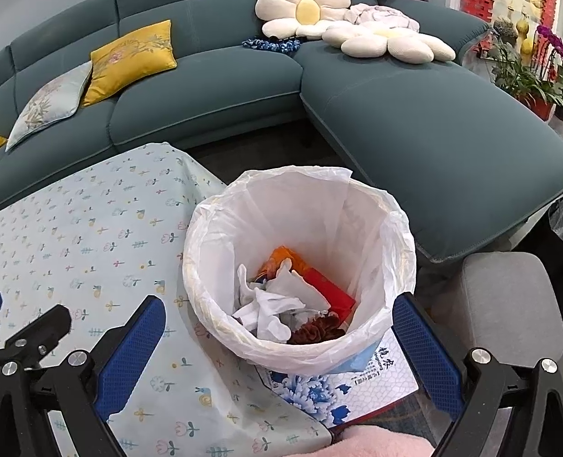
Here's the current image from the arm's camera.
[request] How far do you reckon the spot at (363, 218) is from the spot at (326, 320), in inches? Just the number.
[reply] 6.0
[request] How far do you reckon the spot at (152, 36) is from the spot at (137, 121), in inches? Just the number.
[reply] 19.3
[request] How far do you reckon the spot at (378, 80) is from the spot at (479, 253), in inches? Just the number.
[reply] 20.5
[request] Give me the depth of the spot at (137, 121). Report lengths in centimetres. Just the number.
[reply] 79.4
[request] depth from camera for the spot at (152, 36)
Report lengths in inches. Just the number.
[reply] 36.0
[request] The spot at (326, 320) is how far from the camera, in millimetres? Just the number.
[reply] 386
